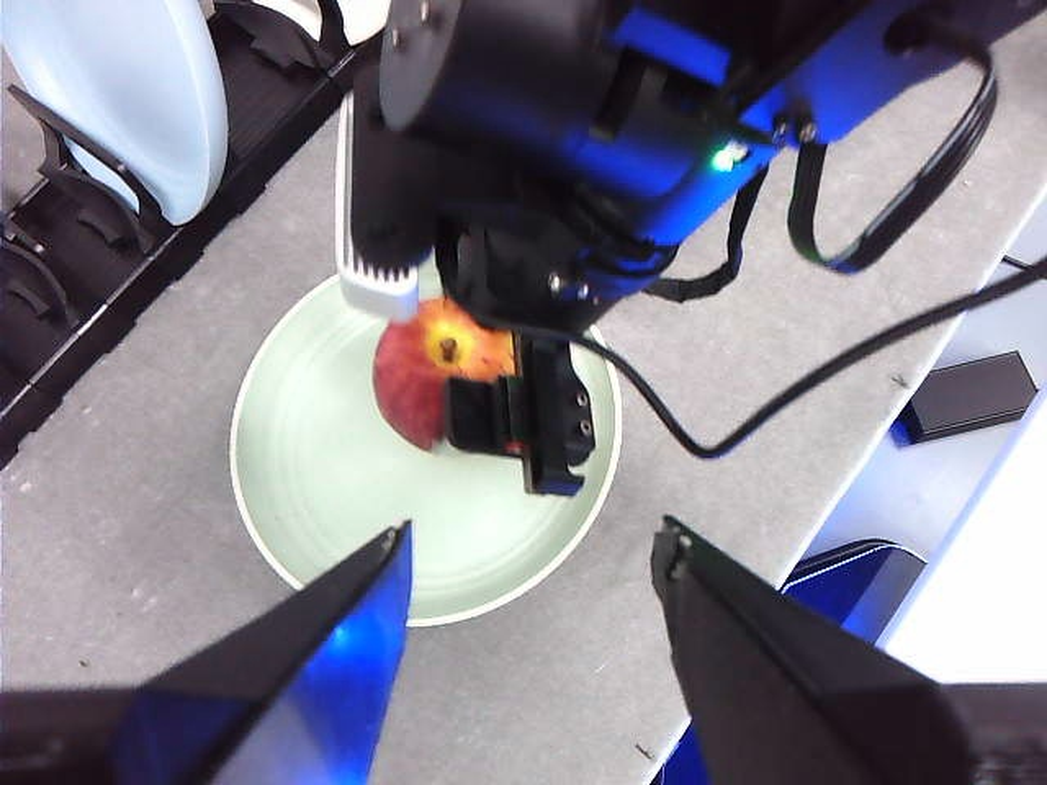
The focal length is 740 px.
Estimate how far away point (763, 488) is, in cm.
36.7
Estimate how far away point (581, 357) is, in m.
0.392
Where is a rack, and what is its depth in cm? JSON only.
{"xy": [97, 278], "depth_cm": 43.9}
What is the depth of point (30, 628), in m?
0.389
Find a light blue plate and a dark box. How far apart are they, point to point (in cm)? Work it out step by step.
Light blue plate: at (138, 90), depth ≈ 42.1 cm
Dark box: at (969, 398), depth ≈ 106.9 cm
Offset across the image ≈ 86.3 cm
Depth offset = 106.9 - 42.1 = 64.8 cm
Total distance = √(offset across the image² + depth offset²) = √(86.3² + 64.8²) = 107.9 cm
